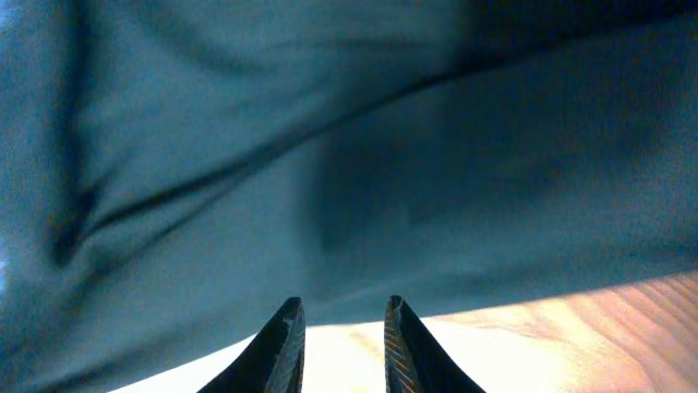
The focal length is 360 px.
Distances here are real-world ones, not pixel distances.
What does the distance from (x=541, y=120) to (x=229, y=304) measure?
0.483ft

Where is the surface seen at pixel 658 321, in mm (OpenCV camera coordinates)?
(160, 65, 179)

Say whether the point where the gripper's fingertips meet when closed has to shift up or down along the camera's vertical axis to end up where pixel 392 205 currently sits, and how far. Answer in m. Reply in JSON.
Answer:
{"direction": "up", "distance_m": 0.031}

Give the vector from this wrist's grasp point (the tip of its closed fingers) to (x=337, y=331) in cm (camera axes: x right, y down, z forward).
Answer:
(-0.4, 2.8, 6.8)

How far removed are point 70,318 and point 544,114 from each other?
21.0 cm

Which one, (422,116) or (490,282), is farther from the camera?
(490,282)

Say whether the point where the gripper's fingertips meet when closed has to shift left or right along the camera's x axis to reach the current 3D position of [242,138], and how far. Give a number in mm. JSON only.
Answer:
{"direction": "left", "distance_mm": 38}

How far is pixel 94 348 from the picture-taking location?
0.154 m

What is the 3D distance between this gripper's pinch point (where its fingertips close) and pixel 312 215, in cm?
5.6

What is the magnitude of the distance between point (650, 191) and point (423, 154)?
9.7 centimetres

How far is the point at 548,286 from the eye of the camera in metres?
0.162

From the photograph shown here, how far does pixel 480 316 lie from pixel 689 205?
9.9 centimetres

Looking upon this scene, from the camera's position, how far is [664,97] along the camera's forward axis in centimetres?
13.3

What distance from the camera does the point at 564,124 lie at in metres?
0.135

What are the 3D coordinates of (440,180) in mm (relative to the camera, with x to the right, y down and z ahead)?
(37, -6, 141)

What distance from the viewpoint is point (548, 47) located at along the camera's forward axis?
126 millimetres

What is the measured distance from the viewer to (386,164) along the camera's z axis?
137 mm

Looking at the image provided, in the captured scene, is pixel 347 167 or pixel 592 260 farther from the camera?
pixel 592 260

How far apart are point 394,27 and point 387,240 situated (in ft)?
0.264

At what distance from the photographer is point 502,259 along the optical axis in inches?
6.01

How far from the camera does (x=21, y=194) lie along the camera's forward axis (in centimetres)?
12.8

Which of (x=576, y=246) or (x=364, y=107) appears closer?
(x=364, y=107)

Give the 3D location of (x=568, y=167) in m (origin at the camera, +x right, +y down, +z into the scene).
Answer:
(0.089, -0.011, 0.141)

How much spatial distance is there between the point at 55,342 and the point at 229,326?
0.245ft

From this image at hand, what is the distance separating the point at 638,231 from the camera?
0.497 ft
